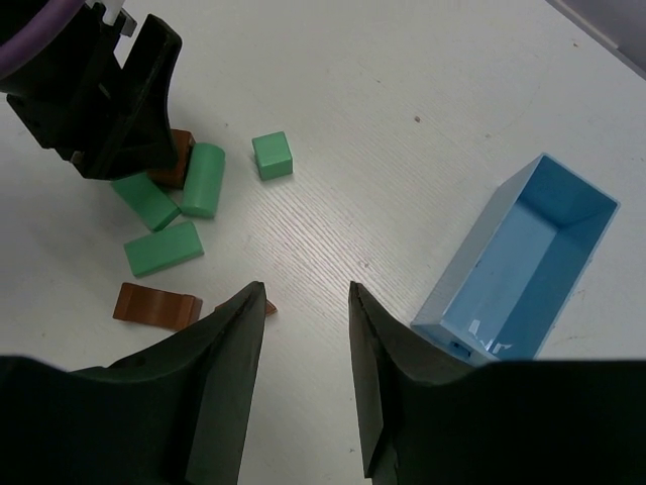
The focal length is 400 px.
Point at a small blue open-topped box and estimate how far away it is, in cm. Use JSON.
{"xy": [495, 305], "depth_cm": 35.9}
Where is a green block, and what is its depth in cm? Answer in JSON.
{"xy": [176, 245], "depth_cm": 33.8}
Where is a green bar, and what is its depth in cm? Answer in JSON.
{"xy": [203, 186], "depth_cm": 33.9}
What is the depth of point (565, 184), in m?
0.327
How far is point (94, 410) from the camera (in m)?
0.045
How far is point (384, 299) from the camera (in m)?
0.355
